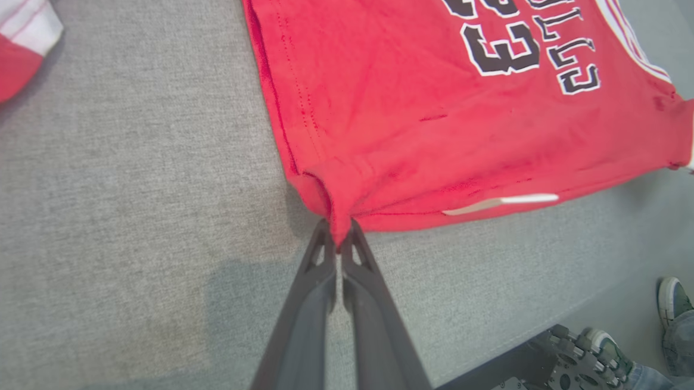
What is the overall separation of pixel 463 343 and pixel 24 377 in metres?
0.220

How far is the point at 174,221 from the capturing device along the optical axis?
0.135 meters

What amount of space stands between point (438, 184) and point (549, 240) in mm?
123

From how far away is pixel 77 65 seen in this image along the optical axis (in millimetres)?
130

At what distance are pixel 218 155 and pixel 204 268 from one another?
0.054 metres

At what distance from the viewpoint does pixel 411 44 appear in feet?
0.610

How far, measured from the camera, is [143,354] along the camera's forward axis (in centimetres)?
12.8

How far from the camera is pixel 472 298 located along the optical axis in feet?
0.634

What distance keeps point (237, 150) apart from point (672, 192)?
0.421m

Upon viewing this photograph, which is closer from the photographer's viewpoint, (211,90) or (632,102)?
(211,90)

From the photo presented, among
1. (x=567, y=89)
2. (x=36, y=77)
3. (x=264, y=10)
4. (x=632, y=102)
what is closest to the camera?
(x=36, y=77)

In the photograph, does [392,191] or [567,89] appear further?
[567,89]

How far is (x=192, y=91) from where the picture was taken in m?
0.145

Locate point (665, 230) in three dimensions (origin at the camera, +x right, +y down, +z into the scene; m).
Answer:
(0.318, 0.036, 0.285)

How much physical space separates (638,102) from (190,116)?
14.71 inches

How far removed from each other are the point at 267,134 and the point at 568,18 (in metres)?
0.285

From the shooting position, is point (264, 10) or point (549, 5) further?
point (549, 5)

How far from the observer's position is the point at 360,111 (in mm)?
166

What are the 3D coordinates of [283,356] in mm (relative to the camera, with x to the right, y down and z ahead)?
(-13, 32, 59)

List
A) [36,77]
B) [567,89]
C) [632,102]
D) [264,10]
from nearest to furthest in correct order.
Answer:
[36,77] < [264,10] < [567,89] < [632,102]

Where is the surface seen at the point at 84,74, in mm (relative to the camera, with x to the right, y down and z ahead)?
(-123, -56, 131)

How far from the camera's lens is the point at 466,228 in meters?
0.192

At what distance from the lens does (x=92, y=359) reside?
121mm
